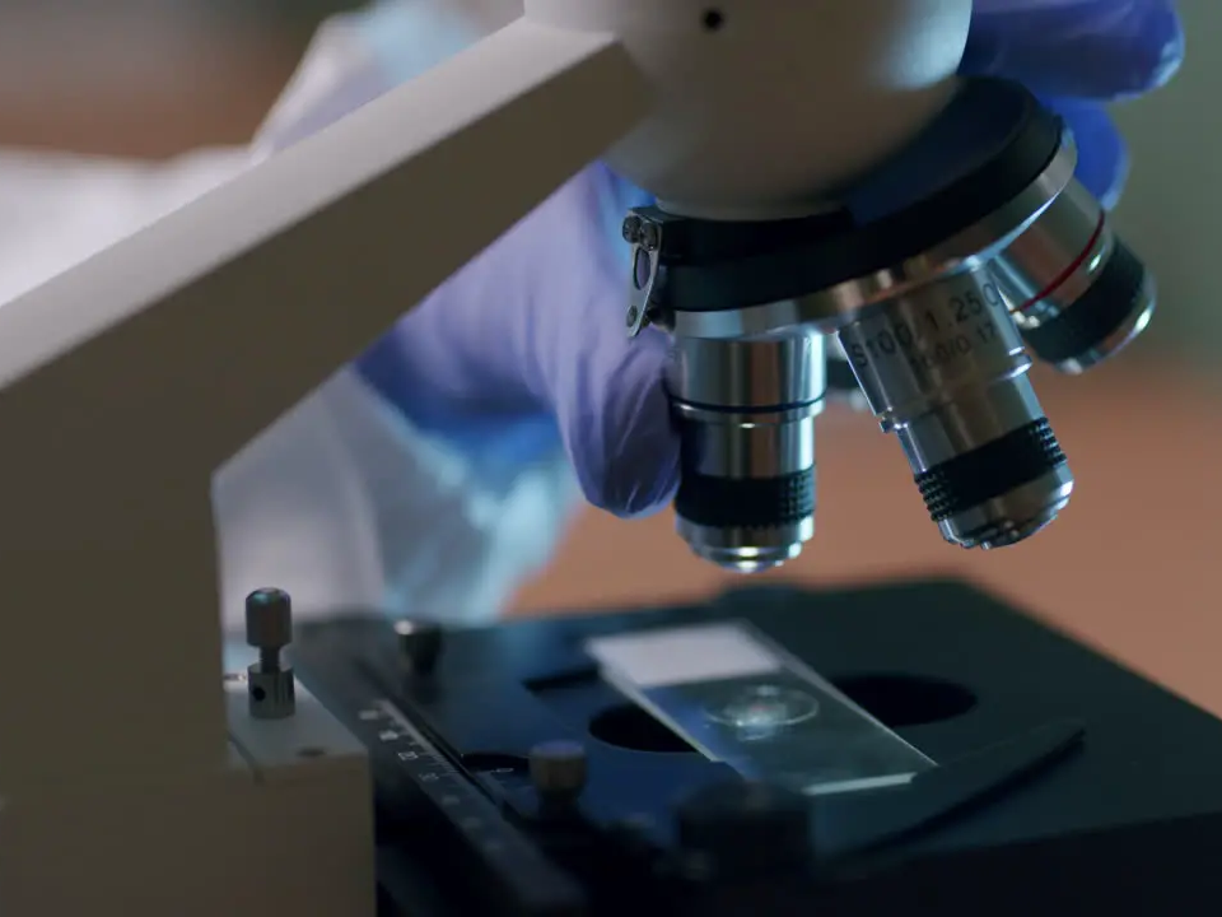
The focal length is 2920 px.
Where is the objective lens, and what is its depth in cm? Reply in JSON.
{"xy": [960, 408], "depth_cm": 45.4}
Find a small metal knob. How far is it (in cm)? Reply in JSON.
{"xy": [270, 655], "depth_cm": 48.4}
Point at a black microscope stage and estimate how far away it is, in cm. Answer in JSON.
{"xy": [759, 851], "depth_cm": 43.4}
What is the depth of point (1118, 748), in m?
0.492
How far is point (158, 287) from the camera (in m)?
0.427
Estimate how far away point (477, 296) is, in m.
0.607
